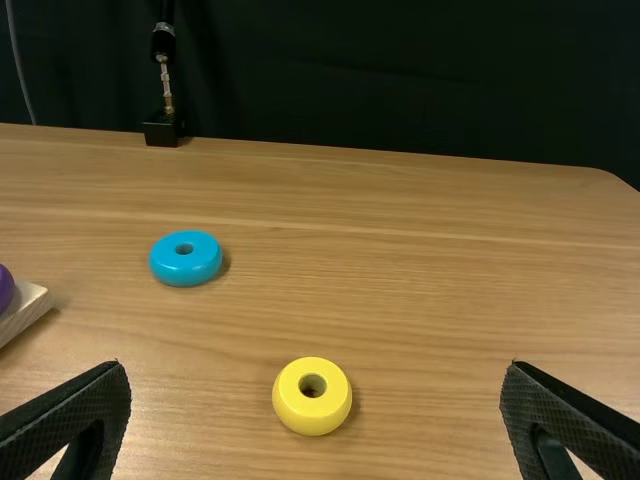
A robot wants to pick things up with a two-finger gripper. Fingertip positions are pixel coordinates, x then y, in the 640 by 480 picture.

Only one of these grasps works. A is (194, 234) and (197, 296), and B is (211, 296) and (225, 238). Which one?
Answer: A

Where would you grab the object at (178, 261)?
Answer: [[137, 271], [233, 256]]

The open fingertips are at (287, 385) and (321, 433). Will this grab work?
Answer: No

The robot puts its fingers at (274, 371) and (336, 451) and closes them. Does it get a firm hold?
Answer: Yes

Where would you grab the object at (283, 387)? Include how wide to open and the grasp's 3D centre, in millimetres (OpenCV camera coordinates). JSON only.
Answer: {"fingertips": [[256, 396], [366, 410]], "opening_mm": 70, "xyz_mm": [-2, 102, 244]}

